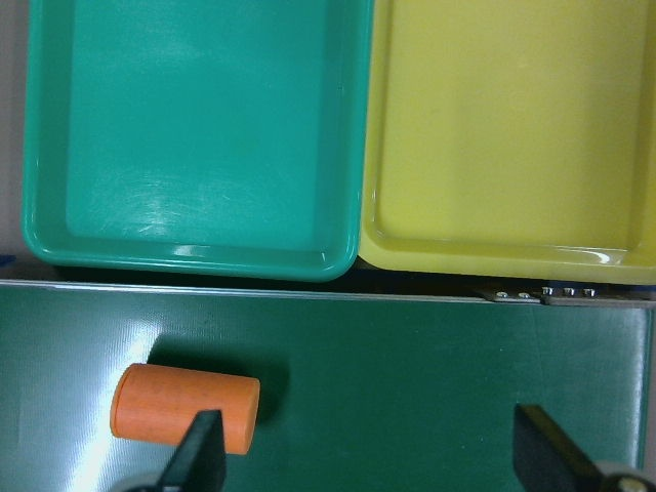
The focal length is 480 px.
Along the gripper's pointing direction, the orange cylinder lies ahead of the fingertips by 120 mm.
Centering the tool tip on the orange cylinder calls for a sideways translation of 115 mm to the left.
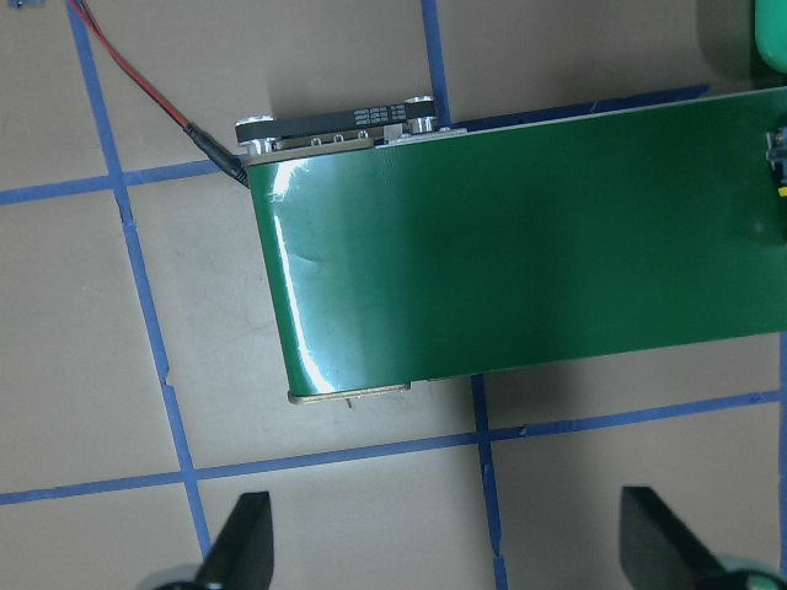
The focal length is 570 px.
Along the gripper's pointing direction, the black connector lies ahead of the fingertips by 257 mm.
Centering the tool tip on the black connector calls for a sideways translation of 144 mm to the left.
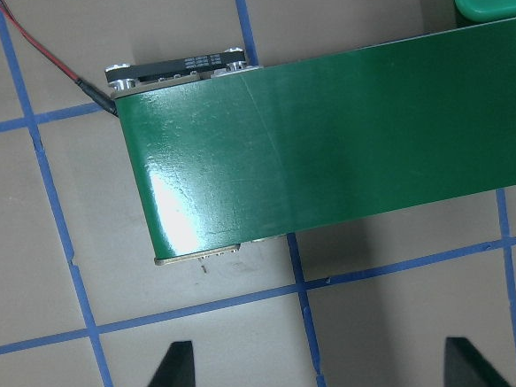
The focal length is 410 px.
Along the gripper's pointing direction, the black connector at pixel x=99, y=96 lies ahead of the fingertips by 273 mm.
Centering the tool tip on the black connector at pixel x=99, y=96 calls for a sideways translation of 202 mm to the left.
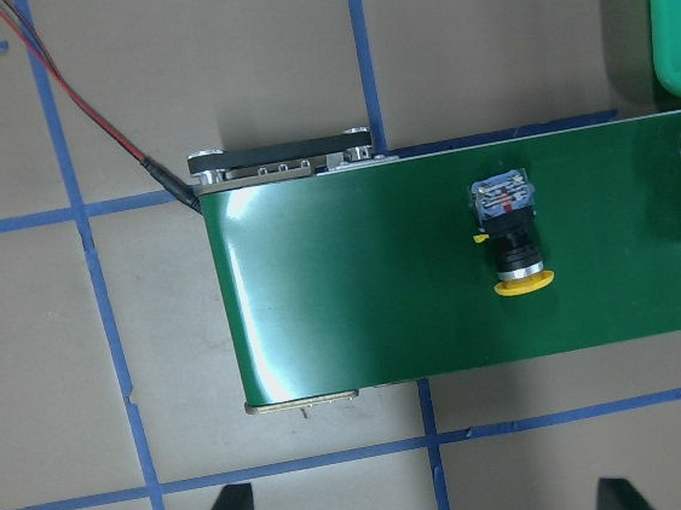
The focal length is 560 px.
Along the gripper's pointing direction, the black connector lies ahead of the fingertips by 280 mm.
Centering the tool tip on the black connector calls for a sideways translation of 171 mm to the left.
